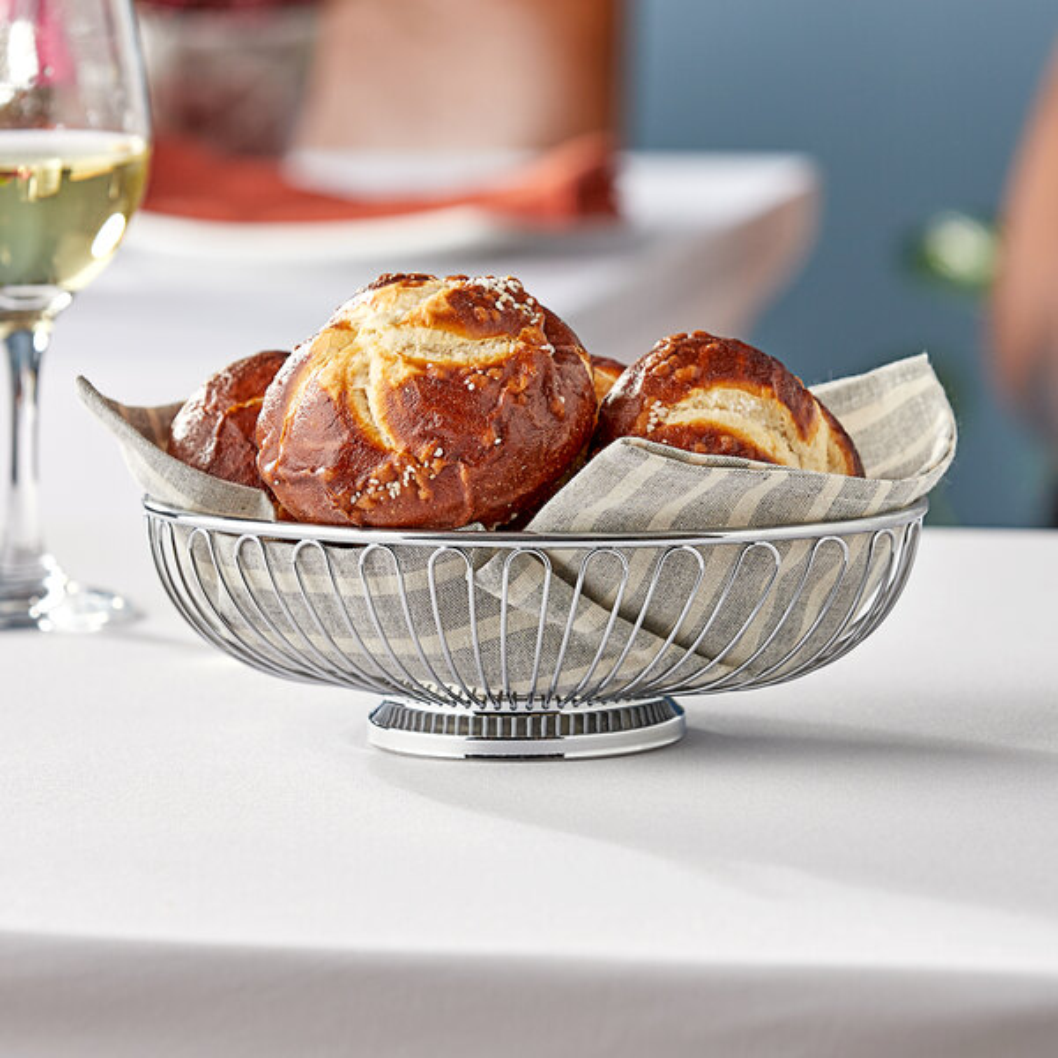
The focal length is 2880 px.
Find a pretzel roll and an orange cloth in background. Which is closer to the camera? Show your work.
Pretzel roll: at (427, 406), depth: about 84.0 cm
Orange cloth in background: at (279, 200), depth: about 198.0 cm
Comparison: 84.0 < 198.0
Closer: pretzel roll
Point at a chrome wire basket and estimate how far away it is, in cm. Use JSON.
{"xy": [531, 621], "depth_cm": 84.6}
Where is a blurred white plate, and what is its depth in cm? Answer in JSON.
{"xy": [325, 235], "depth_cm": 175.3}
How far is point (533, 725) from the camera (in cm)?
86.6
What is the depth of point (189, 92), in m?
2.259
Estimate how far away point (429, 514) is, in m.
0.838
